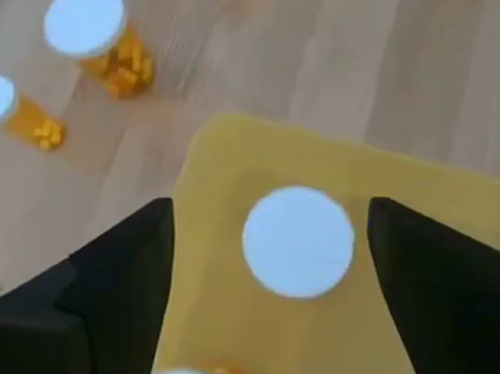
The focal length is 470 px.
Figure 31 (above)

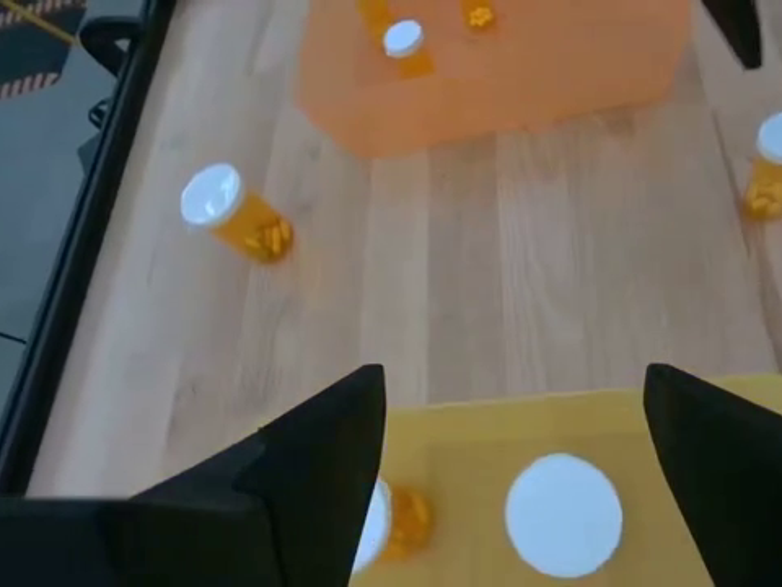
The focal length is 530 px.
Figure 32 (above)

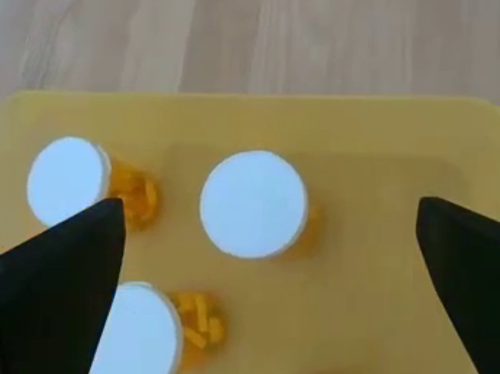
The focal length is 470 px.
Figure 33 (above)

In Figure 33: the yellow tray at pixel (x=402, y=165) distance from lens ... 0.241 metres
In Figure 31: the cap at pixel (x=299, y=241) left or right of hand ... right
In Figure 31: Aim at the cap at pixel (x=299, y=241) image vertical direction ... down
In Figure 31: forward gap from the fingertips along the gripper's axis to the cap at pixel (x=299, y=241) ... 0.067 metres
